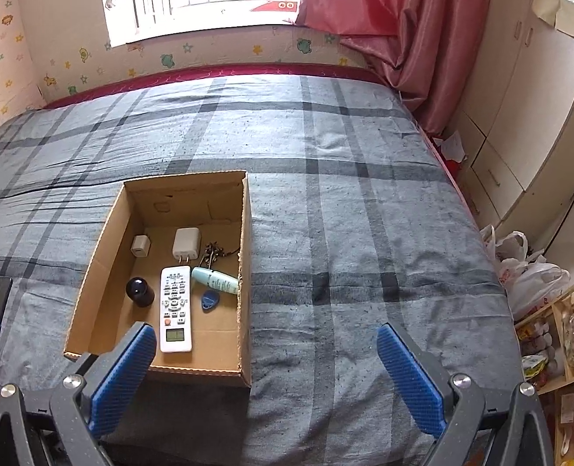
Work out which of the spot at (71, 338) and the spot at (73, 79) is closer to the camera. Reply in plain English.
The spot at (71, 338) is in front.
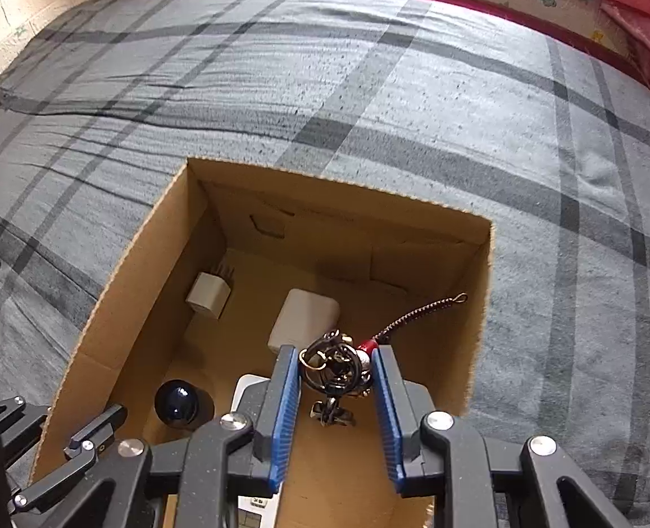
Work out which of the spot at (507, 400) and the spot at (420, 446) is closer to the camera. Reply in plain English.
The spot at (420, 446) is in front.
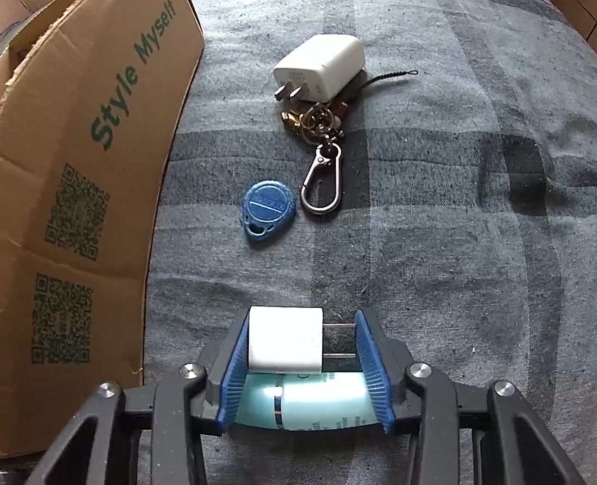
Work out which of the spot at (91, 238) and the spot at (289, 2) is closer to the camera. Reply in plain English.
The spot at (91, 238) is in front.
